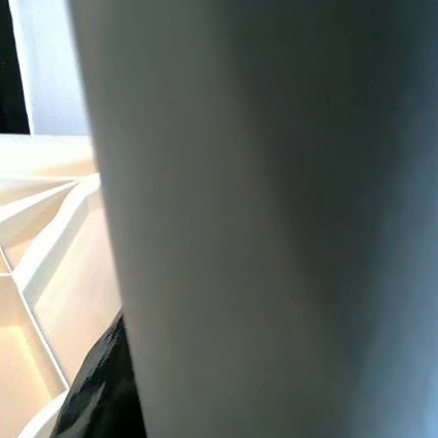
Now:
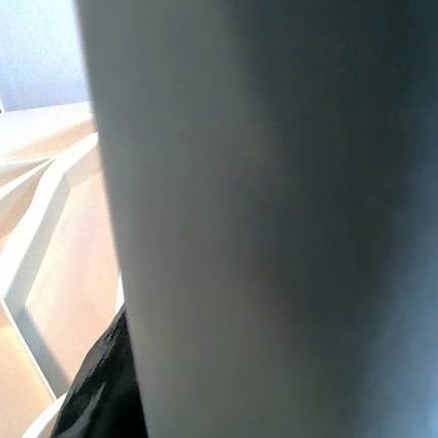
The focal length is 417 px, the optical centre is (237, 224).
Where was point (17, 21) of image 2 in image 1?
[65, 58]
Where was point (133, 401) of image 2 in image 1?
on the gripper
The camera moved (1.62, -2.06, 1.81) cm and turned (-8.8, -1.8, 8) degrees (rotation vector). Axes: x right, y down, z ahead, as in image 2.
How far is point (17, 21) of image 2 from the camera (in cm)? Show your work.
Same point in image 1: (65, 58)
Lens distortion: small
Without the rotation = (65, 58) rotated by (8.8, 1.8, -8) degrees = (41, 9)
Disparity in x = 41 - 17 = 24 px
Pixels from centre = 41 - 237 = -196 px
Depth = (focal length × move right - pixels from centre × move ahead) / disparity = (417 × 1.62 - (-196) × 1.81) / 24 = (675.54 - (-354.76)) / 24 = 1030.3 / 24 = 42.9 cm
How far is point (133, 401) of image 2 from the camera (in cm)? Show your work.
Same point in image 1: it moves with the camera, so can't triangulate
Depth by eye ≈ 6.6 cm
